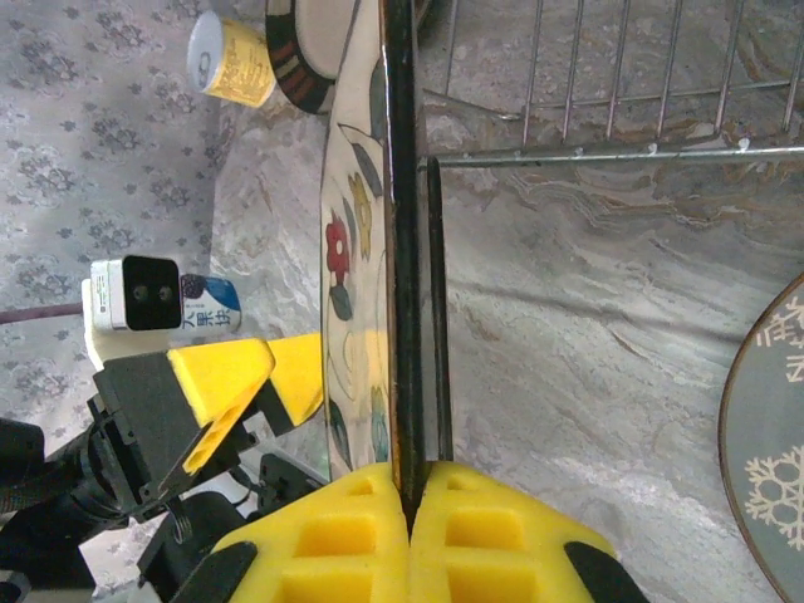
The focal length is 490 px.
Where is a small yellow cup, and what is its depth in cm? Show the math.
Location: (228, 53)
Edge pixels: (222, 97), (243, 25)
Size in pixels = √((243 − 222)² + (97 − 25)²) = 75 px
Real size ≈ 7.1 cm
Distance from the camera = focal length × real size ÷ size in pixels = 490 × 7.1 ÷ 75 = 46.4 cm
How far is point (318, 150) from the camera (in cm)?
46.1
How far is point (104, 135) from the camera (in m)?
0.554
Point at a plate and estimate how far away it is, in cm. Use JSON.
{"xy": [760, 430], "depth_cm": 22.2}
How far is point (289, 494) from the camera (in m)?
0.483
